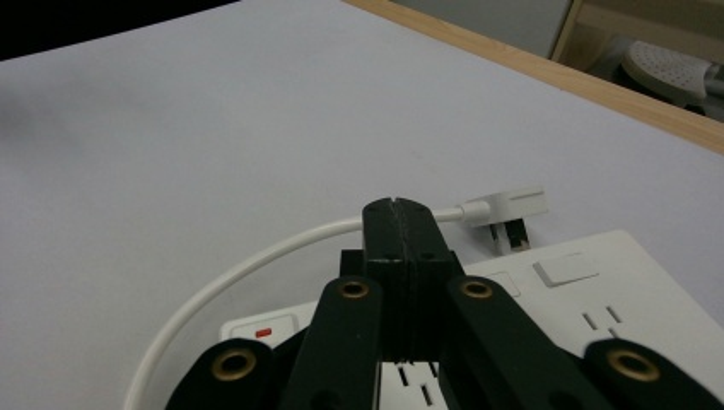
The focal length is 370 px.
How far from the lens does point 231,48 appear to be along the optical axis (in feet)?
1.31

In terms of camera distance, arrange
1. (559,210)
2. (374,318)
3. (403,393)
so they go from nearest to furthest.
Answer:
(374,318) < (403,393) < (559,210)

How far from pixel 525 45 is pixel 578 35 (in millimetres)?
184

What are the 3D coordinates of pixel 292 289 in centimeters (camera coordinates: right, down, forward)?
(-3.7, 4.6, 20.0)

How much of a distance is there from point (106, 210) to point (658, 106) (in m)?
0.48

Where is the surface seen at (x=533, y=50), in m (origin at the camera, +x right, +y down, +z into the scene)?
(0.620, -0.555, 1.328)

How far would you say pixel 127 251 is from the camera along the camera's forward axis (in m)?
0.22

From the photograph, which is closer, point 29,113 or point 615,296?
point 615,296

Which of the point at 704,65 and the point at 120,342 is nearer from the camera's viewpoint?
the point at 120,342

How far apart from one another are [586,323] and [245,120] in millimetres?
273

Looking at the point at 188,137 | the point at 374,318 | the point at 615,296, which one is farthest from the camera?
the point at 188,137

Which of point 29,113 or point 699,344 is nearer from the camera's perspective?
point 699,344

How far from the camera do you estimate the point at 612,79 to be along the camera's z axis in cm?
157.7

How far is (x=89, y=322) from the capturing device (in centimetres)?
18.6

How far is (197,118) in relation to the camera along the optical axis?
31.0 centimetres

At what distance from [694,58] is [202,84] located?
76.05 inches

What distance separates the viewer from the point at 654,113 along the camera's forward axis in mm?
353

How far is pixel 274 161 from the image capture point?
10.74 inches

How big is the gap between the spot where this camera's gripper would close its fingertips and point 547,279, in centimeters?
10.5

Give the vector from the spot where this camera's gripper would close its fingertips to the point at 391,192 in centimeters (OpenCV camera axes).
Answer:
(1.2, -1.5, 13.9)

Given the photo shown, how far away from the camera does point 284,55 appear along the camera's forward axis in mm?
391

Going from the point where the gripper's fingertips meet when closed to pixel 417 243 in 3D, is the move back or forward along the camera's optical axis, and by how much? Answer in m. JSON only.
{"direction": "back", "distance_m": 0.029}

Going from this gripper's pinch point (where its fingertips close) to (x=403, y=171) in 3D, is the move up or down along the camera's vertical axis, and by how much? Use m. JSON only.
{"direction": "up", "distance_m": 0.030}

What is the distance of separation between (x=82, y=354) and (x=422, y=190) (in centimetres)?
20.7

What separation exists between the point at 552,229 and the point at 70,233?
296mm

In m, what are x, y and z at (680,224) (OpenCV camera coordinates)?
(0.203, 0.013, 0.234)

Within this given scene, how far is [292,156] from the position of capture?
277 mm
